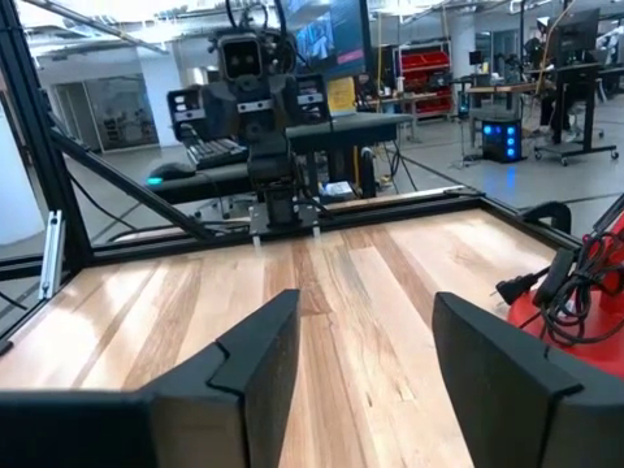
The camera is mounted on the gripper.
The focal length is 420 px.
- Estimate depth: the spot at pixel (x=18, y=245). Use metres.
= 4.28
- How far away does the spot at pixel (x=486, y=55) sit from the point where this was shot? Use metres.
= 5.19
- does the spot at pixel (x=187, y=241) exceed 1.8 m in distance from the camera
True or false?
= false
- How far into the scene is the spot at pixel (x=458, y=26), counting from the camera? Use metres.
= 5.14
